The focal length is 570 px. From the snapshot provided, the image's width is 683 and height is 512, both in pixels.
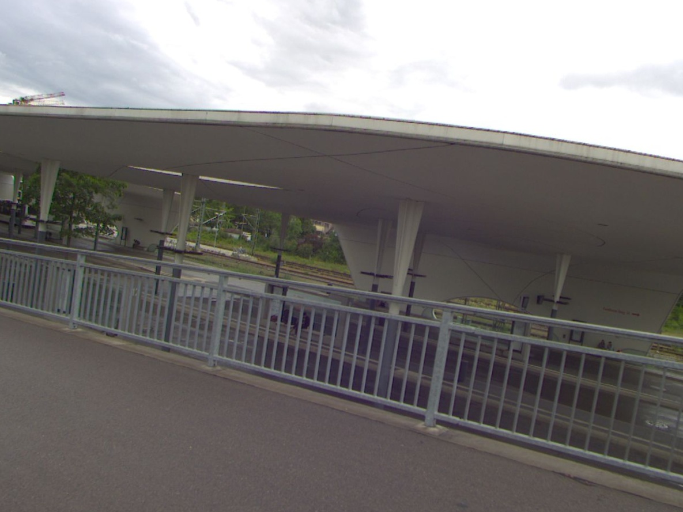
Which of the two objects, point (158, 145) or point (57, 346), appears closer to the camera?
point (57, 346)

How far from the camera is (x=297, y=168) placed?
48.0ft

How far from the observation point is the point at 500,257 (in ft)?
149

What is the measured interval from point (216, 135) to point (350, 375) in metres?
13.3

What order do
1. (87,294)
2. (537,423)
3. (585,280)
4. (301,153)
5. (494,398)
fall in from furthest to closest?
1. (585,280)
2. (494,398)
3. (537,423)
4. (301,153)
5. (87,294)

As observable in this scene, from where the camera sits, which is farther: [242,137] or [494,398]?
[494,398]

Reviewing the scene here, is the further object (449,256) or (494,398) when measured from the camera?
(449,256)

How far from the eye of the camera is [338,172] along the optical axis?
13962mm

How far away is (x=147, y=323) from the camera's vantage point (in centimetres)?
660

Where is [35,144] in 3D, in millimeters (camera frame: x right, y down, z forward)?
(-11217, -3906, 21539)

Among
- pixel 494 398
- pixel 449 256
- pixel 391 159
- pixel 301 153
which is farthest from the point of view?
pixel 449 256

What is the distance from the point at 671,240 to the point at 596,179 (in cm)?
553

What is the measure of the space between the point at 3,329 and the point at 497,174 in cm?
901

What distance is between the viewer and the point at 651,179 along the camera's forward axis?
34.8 feet

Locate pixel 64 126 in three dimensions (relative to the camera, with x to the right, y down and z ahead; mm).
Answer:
(-8326, -3733, 17642)

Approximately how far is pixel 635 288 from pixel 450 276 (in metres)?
14.3

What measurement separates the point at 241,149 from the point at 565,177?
25.5 ft

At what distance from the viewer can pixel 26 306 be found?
26.3 ft

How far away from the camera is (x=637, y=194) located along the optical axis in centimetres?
1128

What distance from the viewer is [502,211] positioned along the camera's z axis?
14.8 metres

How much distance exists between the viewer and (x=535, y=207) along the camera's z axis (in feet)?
43.1

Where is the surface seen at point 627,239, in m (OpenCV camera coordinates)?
(8.60, -0.47, 16.81)

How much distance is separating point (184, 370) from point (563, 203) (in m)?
14.3
